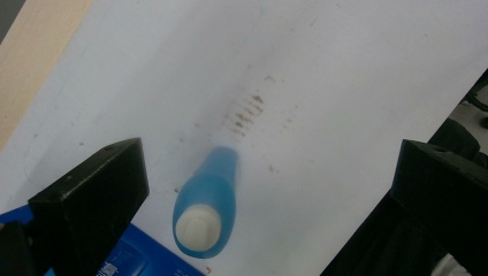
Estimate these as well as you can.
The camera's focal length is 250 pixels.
Quick one: depth of the white cap (millimetres)? Roughly is fine.
About 178 millimeters.
Estimate the white cap's real width, not how big it looks in the image. Answer in millimetres. Roughly is fine.
I'd put it at 32 millimeters.
